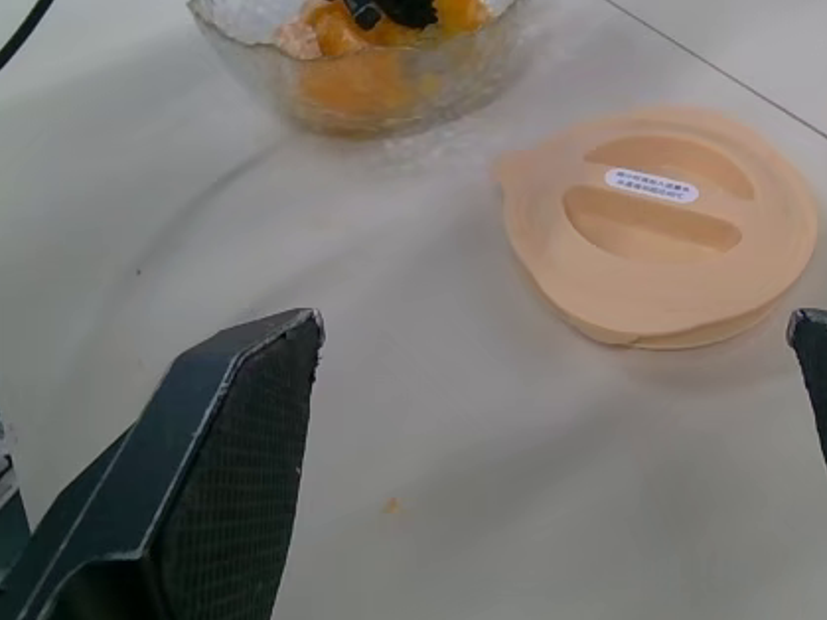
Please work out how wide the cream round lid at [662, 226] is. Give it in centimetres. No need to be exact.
Roughly 13 cm
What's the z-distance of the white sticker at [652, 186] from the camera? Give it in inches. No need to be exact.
Roughly 13 in
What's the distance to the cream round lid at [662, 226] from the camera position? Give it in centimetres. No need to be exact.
Roughly 32 cm
